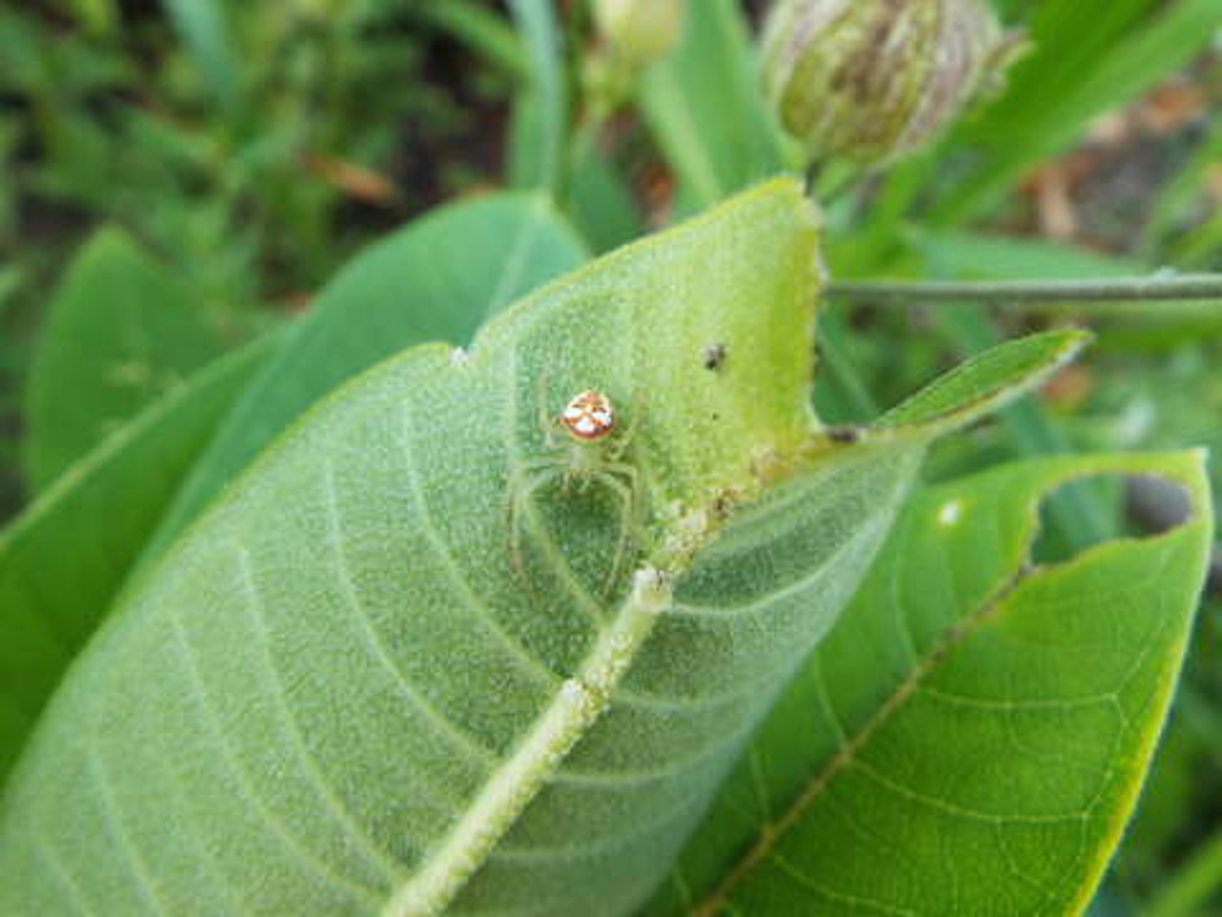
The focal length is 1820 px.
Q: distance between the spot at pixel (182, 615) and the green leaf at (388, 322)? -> roughly 6.5 cm
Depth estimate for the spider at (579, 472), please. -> roughly 14.1 cm
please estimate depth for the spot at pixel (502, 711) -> roughly 14.0 cm
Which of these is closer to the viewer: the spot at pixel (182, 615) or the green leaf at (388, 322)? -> the spot at pixel (182, 615)
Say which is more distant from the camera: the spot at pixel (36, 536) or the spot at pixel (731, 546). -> the spot at pixel (36, 536)
